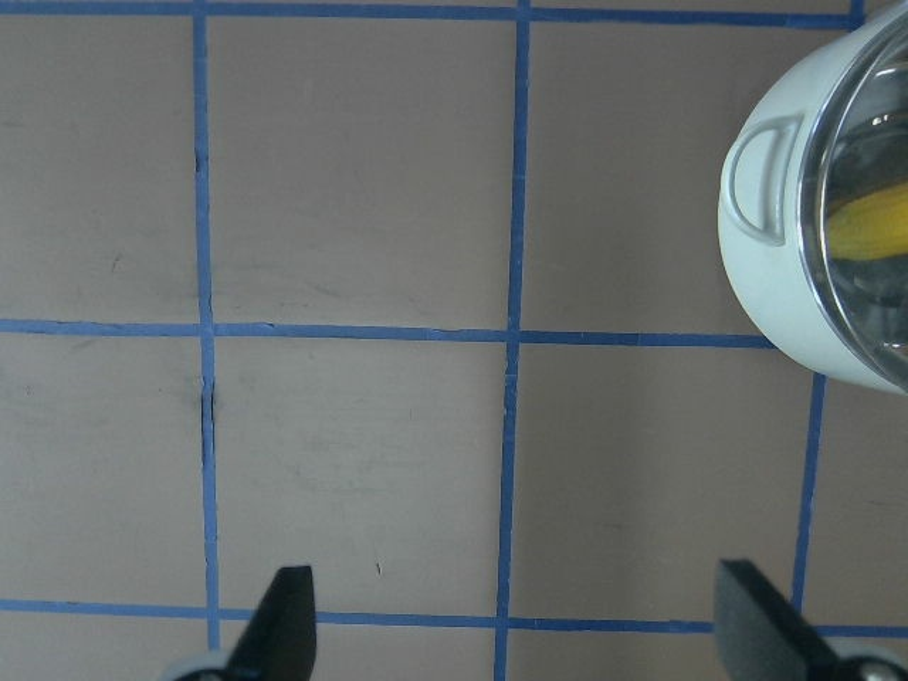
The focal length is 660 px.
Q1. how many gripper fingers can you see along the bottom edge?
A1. two

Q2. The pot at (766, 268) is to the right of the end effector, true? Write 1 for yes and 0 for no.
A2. 1

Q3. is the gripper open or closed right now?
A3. the gripper is open, with its fingers spread wide apart.

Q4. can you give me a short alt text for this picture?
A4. a white pot with a clear lid and something yellow inside sits on a surface marked with a blue grid.

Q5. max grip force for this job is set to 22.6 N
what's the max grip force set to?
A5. 22.6 N

